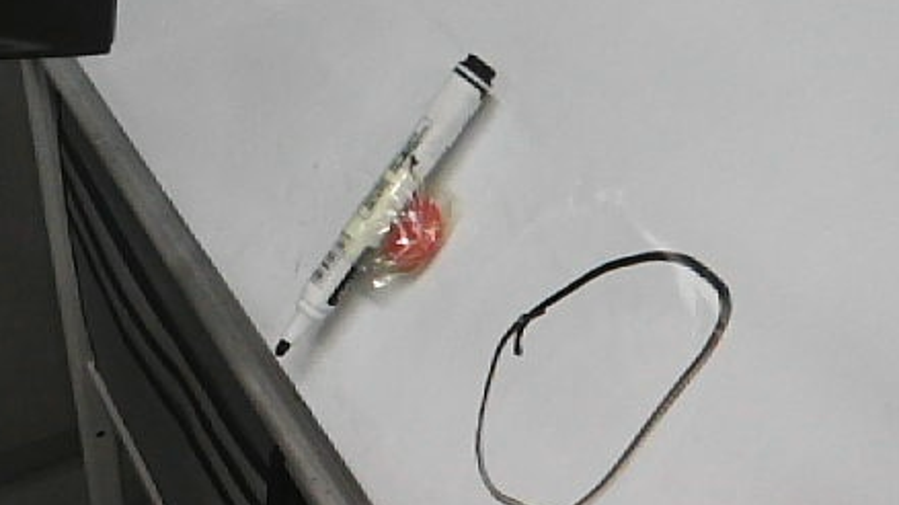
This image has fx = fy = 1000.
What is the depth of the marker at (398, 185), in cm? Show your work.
Real span ~ 13.7 cm
Edges: (279, 357), (483, 64)
Span in pixels = sqrt((483 - 279)**2 + (357 - 64)**2) = 357 px
Depth = focal length * real span / span in pixels = 1000 * 13.7 / 357 = 38.4 cm
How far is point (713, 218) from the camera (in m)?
0.320
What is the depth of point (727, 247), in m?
0.315
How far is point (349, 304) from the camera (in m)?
0.410
